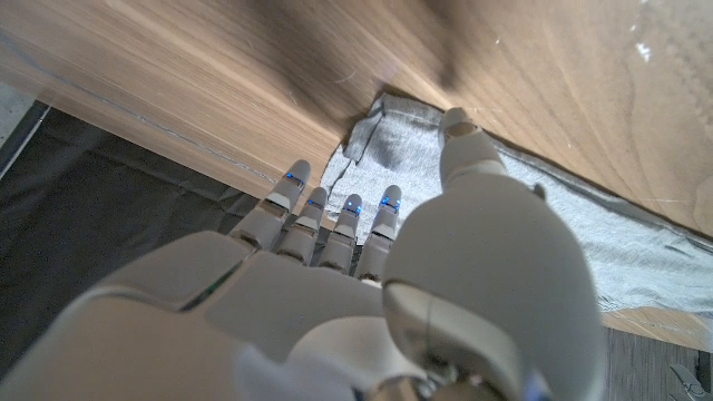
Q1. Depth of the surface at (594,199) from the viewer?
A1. 18.7 centimeters.

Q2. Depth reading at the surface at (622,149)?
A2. 14.8 centimeters.

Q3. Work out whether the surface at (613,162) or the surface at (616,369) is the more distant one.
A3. The surface at (616,369).

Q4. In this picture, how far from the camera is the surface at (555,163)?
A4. 17.5 centimeters.

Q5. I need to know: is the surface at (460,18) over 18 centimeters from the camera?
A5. No.

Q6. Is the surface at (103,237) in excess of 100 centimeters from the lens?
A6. No.

